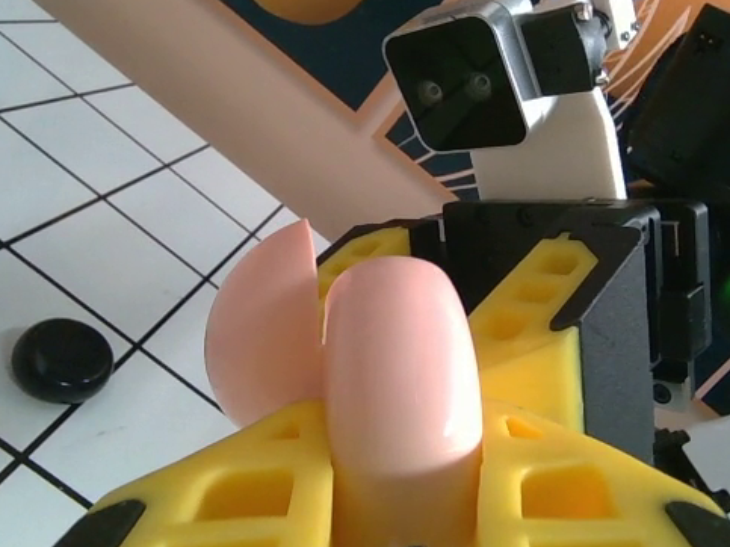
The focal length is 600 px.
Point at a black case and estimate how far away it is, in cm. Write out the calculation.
Position in the image: (62, 360)
Endpoints: (52, 402), (73, 319)
Apparent size = √((73 − 52)² + (402 − 319)²) = 86 px
Physical size ≈ 4.6 cm
Depth = focal length × physical size / apparent size = 600 × 4.6 / 86 = 32.1 cm
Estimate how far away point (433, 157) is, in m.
0.683
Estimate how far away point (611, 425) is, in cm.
12.7
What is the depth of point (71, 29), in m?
0.689
